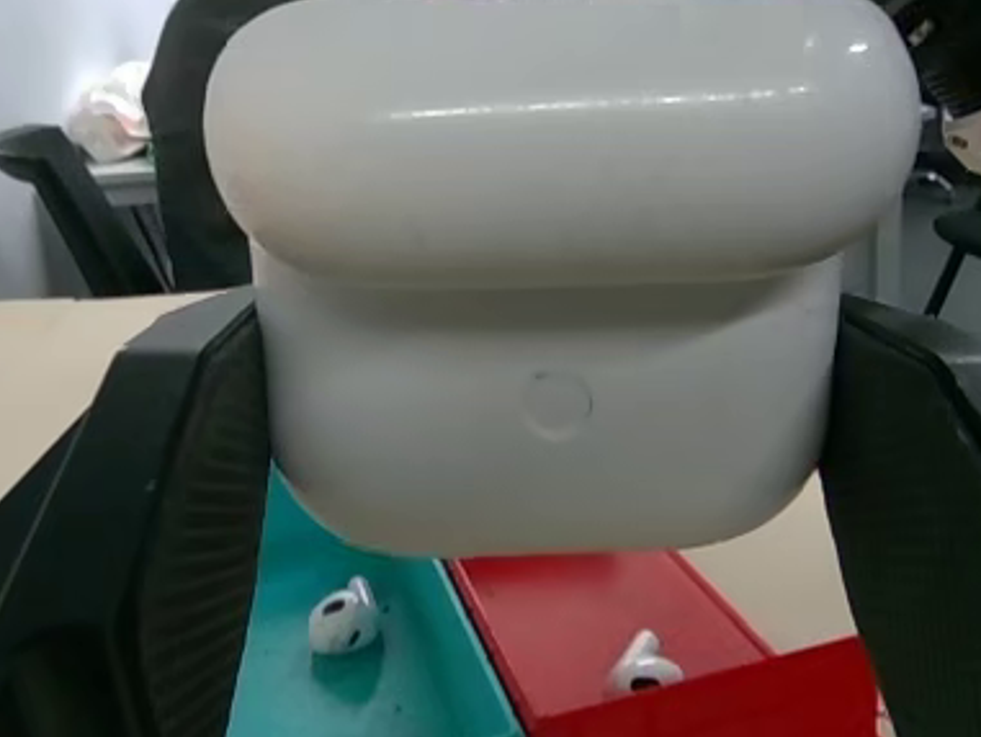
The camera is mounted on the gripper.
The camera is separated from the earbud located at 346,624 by 29.9 centimeters.
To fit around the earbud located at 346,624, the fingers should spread 2.1 centimeters.
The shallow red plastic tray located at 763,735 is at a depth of 23.1 centimeters.
